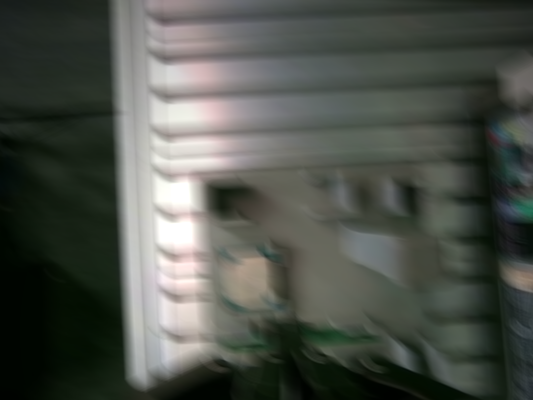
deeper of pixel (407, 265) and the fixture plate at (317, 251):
fixture plate at (317, 251)
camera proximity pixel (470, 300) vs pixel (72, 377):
pixel (470, 300)
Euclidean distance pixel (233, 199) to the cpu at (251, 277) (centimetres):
8
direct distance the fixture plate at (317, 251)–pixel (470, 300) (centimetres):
16
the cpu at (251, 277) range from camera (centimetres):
31
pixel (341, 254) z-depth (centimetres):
32
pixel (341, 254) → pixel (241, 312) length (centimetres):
11
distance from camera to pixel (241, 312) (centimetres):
31
